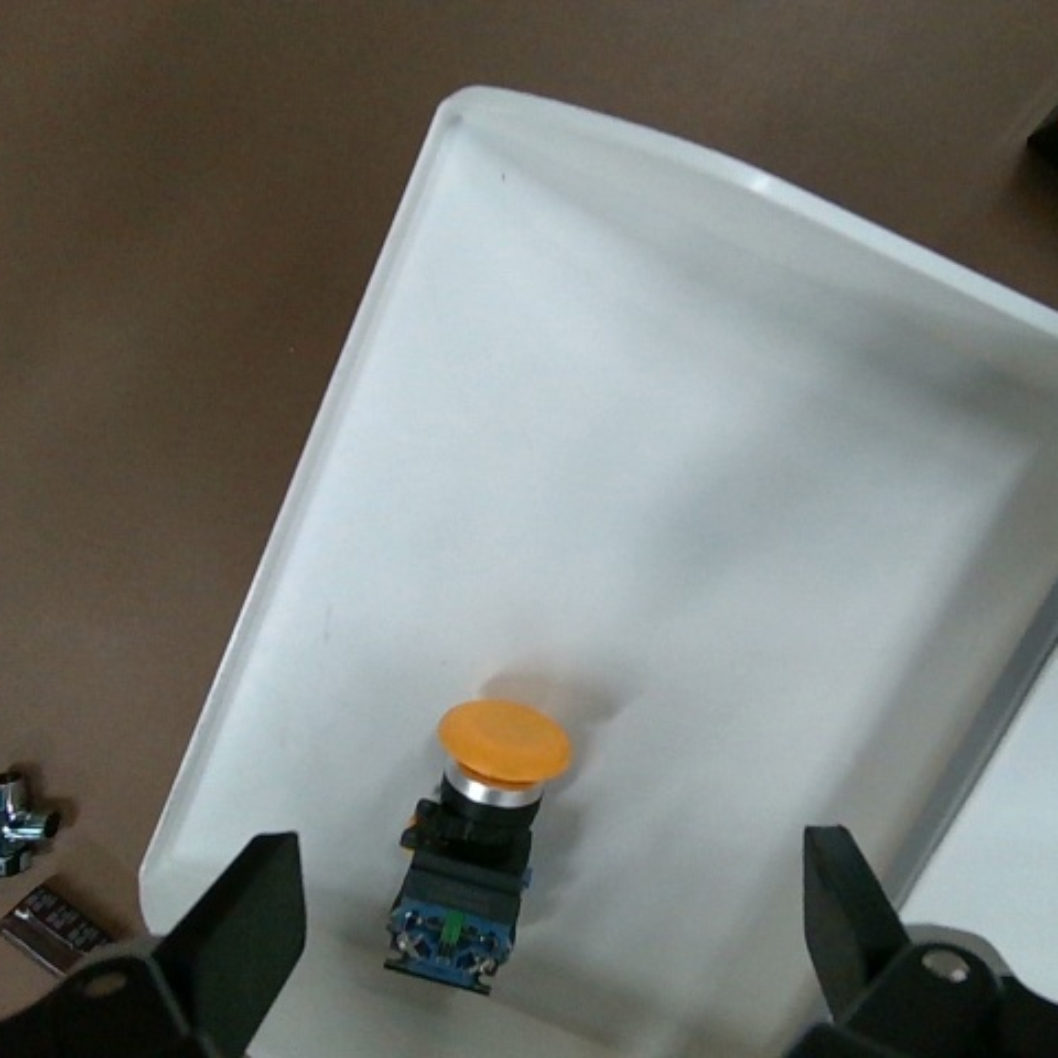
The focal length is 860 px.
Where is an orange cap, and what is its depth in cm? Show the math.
Location: (499, 739)
Opposite edges: (441, 743), (569, 743)
Size in pixels = 569 − 441 = 128 px
Real size ≈ 3.6 cm
Depth = focal length × real size / size in pixels = 860 × 3.6 / 128 = 24.2 cm
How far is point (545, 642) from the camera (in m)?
0.26
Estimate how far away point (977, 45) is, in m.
0.42
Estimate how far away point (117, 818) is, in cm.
51.6
